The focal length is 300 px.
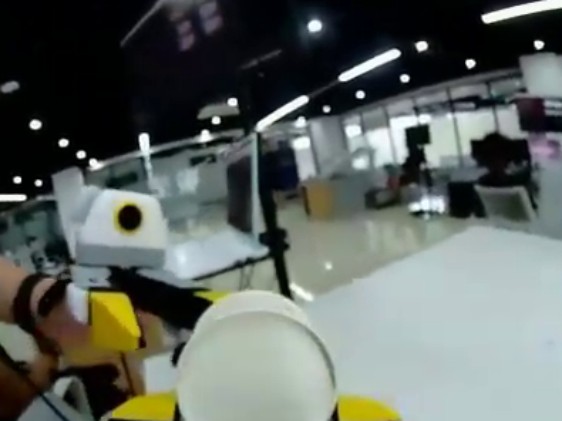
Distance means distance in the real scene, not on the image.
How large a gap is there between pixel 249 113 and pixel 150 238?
57.0 cm

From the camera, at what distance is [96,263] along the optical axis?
8.20 inches

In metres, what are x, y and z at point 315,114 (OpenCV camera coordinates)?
(0.679, -1.878, 5.659)

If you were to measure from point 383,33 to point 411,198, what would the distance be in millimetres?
2740

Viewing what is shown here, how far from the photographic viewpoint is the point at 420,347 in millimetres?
420

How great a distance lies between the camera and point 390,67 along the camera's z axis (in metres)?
5.019

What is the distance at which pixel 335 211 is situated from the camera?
5247 mm

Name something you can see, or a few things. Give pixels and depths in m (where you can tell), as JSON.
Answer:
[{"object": "plain white cup", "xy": [255, 371], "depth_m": 0.079}, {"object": "table", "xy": [522, 343]}]

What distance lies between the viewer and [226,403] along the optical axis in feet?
0.245

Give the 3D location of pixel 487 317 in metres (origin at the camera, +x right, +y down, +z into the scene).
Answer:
(0.395, 0.178, 0.445)

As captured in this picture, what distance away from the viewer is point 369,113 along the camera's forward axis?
5393 millimetres

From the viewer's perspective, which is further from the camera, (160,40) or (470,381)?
(160,40)

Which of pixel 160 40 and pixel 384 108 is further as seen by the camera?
pixel 384 108

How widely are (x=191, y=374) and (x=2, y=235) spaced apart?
6.788 m

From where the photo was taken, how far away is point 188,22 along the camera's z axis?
24.60 inches

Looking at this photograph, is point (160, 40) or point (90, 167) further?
point (90, 167)

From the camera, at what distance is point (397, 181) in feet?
16.750

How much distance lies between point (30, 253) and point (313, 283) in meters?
5.505
